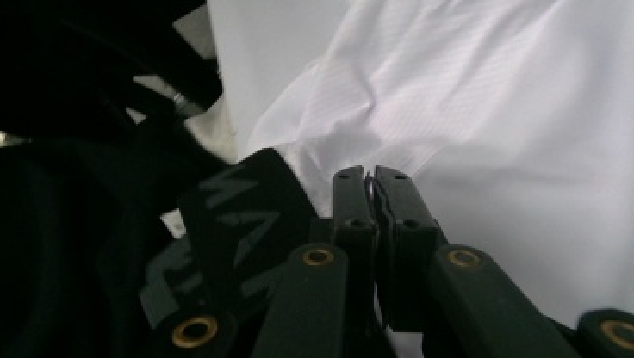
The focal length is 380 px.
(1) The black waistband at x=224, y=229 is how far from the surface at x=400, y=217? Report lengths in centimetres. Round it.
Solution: 8
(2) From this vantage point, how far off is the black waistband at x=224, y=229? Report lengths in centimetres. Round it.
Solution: 14
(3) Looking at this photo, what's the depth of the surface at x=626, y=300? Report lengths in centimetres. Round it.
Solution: 9
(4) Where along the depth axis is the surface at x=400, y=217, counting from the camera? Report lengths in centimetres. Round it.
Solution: 8
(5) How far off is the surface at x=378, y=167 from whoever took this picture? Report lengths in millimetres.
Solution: 114
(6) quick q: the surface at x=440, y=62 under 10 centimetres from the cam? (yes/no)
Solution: No
